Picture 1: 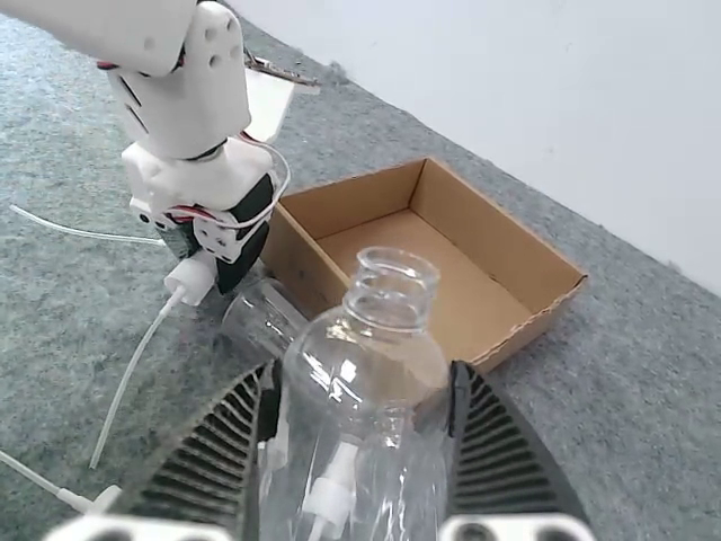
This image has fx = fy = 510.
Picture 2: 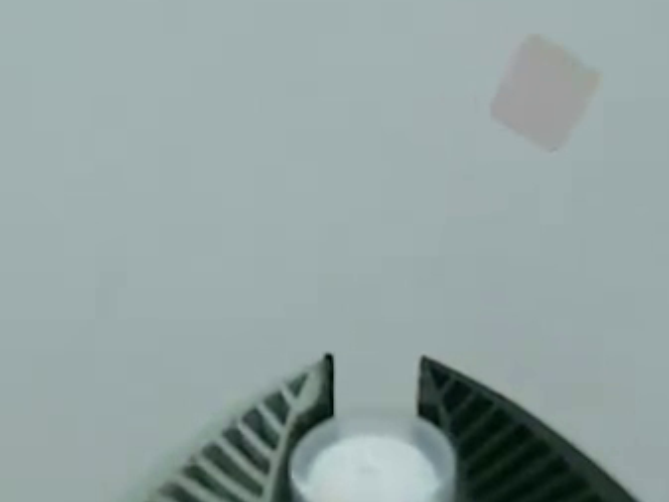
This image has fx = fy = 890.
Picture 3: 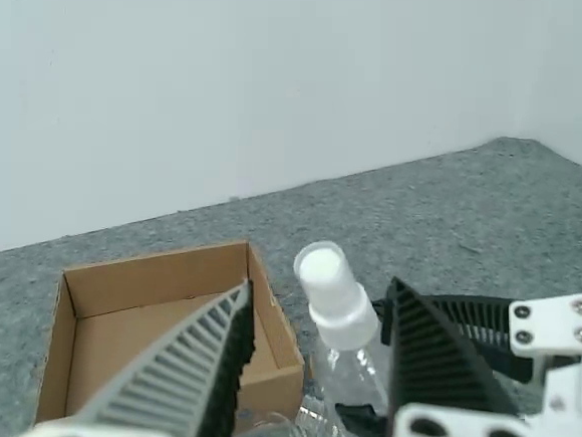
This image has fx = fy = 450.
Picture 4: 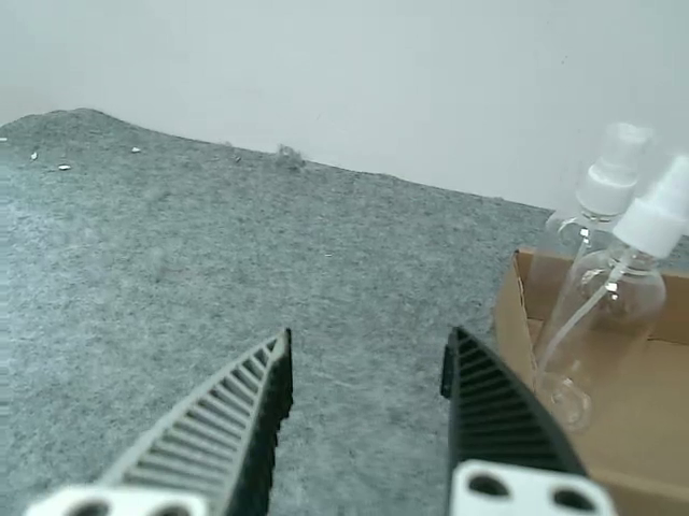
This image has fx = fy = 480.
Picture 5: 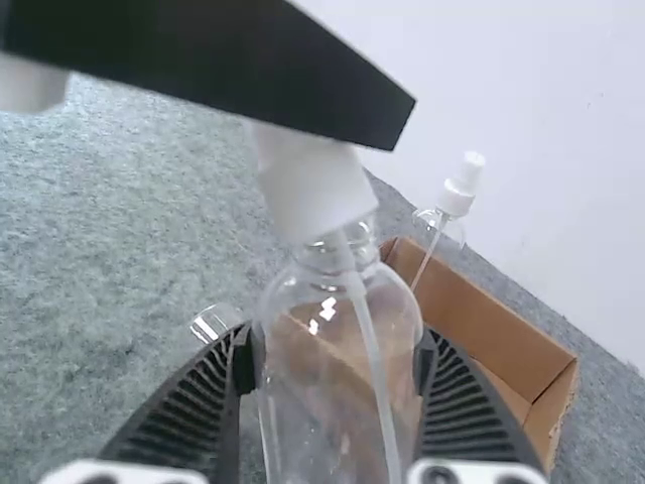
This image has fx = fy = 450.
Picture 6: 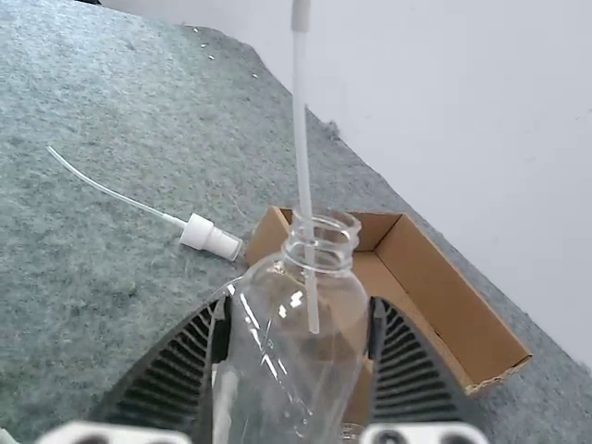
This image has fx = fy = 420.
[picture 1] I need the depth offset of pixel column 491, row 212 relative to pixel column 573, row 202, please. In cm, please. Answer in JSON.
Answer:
{"answer_cm": -12.3}
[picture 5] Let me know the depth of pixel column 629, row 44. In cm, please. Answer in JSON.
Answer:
{"answer_cm": 38.6}
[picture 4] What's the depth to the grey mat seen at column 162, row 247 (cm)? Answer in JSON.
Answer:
{"answer_cm": 42.5}
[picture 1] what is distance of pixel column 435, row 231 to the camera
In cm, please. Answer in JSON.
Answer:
{"answer_cm": 41.8}
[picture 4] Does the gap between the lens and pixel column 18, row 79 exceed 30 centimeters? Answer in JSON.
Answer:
{"answer": true}
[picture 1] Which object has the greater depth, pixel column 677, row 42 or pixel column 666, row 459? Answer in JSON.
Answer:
{"answer": "pixel column 677, row 42"}
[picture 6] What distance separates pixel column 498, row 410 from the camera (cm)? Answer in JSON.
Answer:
{"answer_cm": 31.7}
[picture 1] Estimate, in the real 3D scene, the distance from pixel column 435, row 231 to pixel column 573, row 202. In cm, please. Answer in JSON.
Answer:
{"answer_cm": 16.3}
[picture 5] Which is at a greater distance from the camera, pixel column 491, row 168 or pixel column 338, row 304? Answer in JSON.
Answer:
{"answer": "pixel column 491, row 168"}
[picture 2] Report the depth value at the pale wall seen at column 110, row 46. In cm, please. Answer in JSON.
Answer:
{"answer_cm": 50.3}
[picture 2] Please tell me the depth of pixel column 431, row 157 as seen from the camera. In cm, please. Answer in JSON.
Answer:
{"answer_cm": 54.3}
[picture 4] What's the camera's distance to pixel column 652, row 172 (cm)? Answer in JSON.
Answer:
{"answer_cm": 49.1}
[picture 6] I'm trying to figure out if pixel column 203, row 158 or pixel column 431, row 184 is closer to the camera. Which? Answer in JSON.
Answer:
{"answer": "pixel column 203, row 158"}
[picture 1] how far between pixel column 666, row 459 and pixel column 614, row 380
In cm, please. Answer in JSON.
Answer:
{"answer_cm": 5.6}
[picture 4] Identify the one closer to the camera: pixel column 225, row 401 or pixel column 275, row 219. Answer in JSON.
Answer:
{"answer": "pixel column 225, row 401"}
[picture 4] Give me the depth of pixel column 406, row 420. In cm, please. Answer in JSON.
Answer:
{"answer_cm": 28.1}
